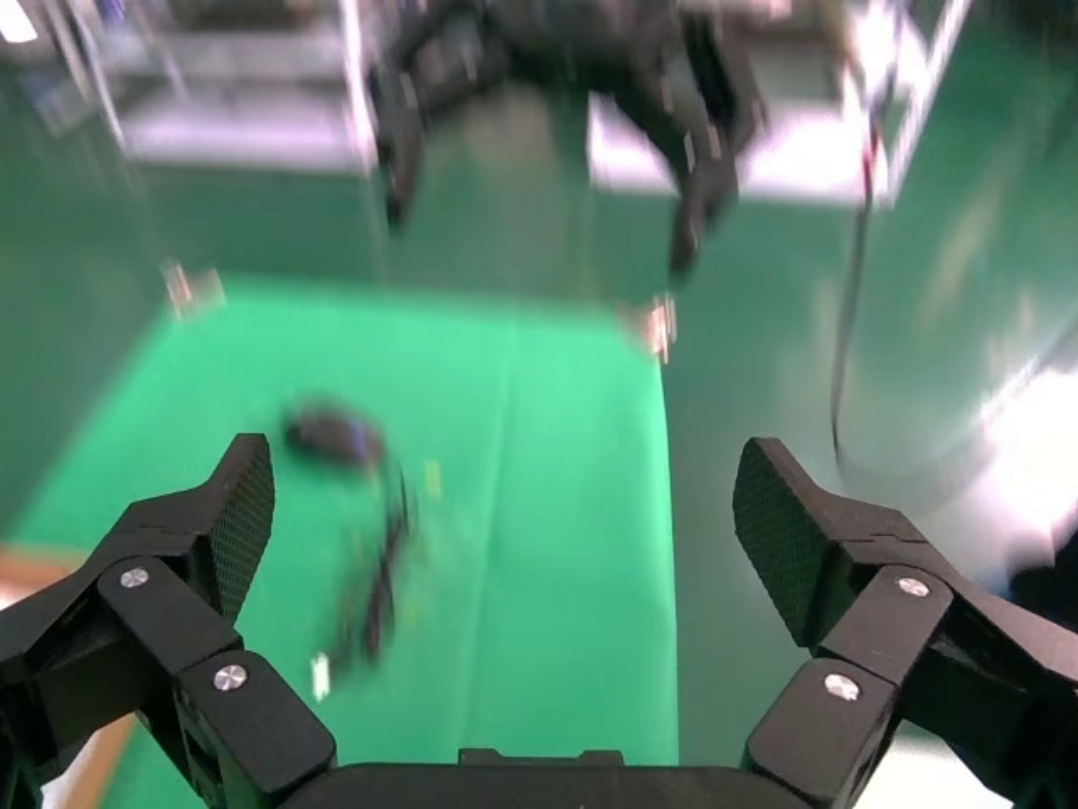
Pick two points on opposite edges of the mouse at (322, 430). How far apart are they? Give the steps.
Physical size ≈ 8.7 cm
Opposite edges: (288, 419), (384, 451)
Size in the image = √((384 - 288)² + (451 - 419)²) = 101 px
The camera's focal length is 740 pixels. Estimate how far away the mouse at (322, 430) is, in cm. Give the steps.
Depth = focal length · physical size / size in the image = 740 · 8.7 / 101 = 63.7 cm
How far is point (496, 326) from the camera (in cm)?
72.4
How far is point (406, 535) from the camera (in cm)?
57.8
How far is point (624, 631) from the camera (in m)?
0.526
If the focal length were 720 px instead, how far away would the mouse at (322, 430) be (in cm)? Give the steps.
Depth = focal length · physical size / size in the image = 720 · 8.7 / 101 = 62.0 cm
